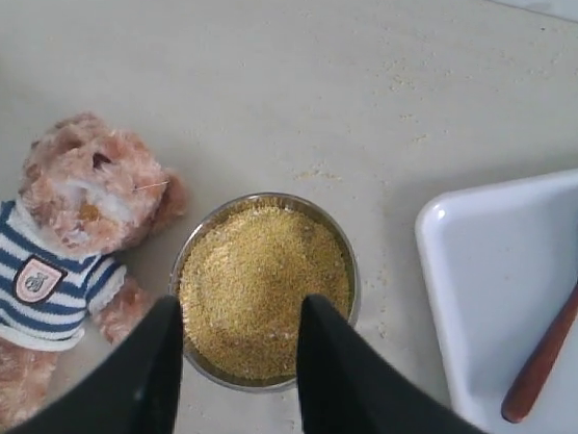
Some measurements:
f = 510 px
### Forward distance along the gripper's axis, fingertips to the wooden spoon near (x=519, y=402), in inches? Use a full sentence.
The gripper's remaining advance to be level with the wooden spoon near (x=519, y=402) is 6.1 in.

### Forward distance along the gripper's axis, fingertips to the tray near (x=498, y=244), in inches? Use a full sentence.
The gripper's remaining advance to be level with the tray near (x=498, y=244) is 9.3 in.

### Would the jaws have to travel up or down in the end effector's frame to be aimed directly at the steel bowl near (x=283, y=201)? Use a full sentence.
In the gripper frame, pointing straight at the steel bowl near (x=283, y=201) requires the gripper to move down.

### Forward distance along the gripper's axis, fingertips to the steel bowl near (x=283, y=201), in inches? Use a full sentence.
The gripper's remaining advance to be level with the steel bowl near (x=283, y=201) is 10.1 in.

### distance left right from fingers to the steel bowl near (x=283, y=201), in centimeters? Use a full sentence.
Laterally, the steel bowl near (x=283, y=201) lies away from the gripper tips by 3.4 cm right.

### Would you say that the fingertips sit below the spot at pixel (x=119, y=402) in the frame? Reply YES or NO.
NO.

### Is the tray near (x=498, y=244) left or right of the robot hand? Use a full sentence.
Compared with the jaws, the tray near (x=498, y=244) is off to the right.

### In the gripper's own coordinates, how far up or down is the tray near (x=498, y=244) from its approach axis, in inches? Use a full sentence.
The TCP, moving up or down in the gripper's frame to center on the tray near (x=498, y=244), needs to go 3.7 in down.

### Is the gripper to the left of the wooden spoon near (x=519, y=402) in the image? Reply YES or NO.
YES

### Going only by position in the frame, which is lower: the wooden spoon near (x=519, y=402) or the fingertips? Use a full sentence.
In the frame, the wooden spoon near (x=519, y=402) appears lower than the fingertips.

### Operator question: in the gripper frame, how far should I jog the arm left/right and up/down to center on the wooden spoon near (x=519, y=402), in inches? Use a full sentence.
In the gripper's own frame, pointing the fingers straight at the wooden spoon near (x=519, y=402) calls for a shift of 6.9 in right and 6.4 in down.

